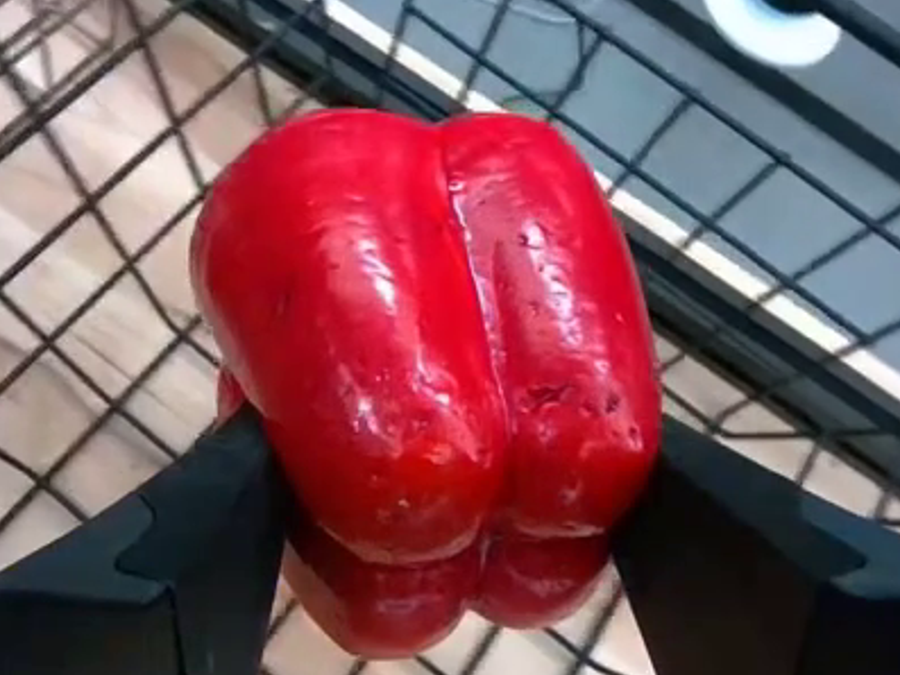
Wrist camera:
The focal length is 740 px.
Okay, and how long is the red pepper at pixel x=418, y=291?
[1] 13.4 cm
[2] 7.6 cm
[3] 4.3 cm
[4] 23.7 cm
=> [2]
